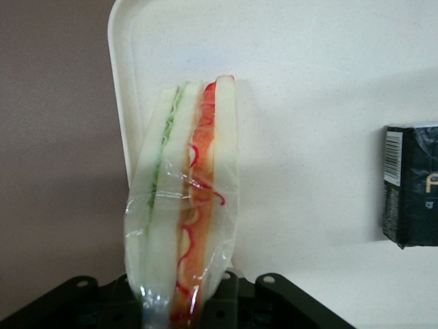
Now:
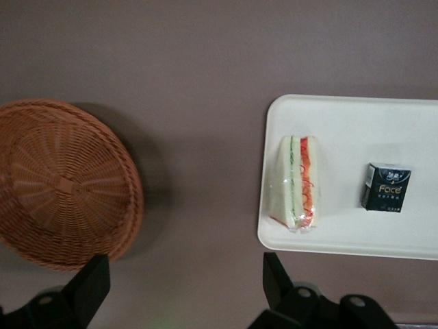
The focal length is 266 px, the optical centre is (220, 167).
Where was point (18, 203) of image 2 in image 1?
out of view
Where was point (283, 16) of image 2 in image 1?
out of view
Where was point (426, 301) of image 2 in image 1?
out of view
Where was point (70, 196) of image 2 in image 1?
out of view
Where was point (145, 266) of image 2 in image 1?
out of view
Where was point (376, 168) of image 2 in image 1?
[405, 133]
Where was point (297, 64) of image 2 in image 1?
out of view
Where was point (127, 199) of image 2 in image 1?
out of view
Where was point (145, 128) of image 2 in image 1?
out of view
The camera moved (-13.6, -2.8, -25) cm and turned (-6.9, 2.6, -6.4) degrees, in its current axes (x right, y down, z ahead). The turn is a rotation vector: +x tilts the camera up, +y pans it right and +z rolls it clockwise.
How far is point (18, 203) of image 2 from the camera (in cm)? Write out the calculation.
In image 1: out of view, so can't triangulate
Estimated depth ≈ 47.2 cm
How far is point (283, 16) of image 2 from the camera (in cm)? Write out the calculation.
In image 1: out of view, so can't triangulate
Estimated depth ≈ 37.2 cm
